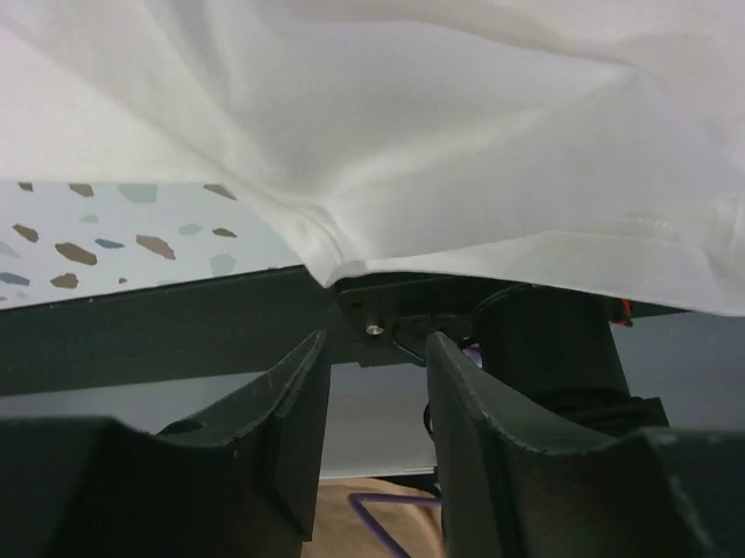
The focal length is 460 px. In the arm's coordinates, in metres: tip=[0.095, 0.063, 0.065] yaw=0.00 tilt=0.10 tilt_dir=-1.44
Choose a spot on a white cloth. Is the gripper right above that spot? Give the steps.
White cloth: pixel (544, 142)
Where the gripper would land: (376, 227)
Gap right in the picture ≈ 0.058 m
Gap up in the picture ≈ 0.032 m
Picture right, in the arm's axes = (cos(yaw), sin(yaw)) = (cos(0.00), sin(0.00)) = (1.000, 0.000)
Picture up, in the arm's axes = (-sin(yaw), cos(yaw)) = (0.000, 1.000)
Move = gap right × picture right + gap up × picture up = 0.058 × (1.000, 0.000) + 0.032 × (0.000, 1.000) = (0.058, 0.032) m
Target = tip + move = (0.095, 0.063) + (0.058, 0.032) = (0.153, 0.095) m
Length of the move = √(0.058² + 0.032²) = 0.066 m
Lined up (within 0.02 m)? 0.066 ≥ 0.02, so no
